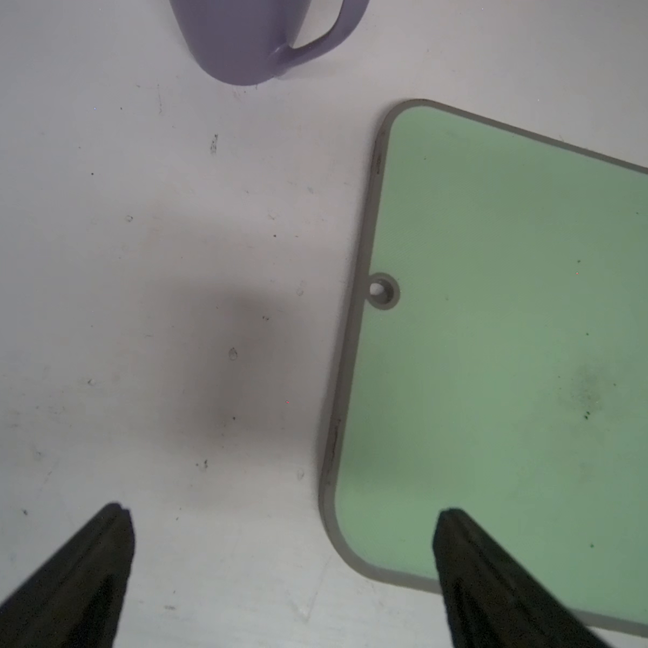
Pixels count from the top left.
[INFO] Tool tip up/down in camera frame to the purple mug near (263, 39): up
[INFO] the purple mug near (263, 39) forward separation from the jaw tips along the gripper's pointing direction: 158 mm
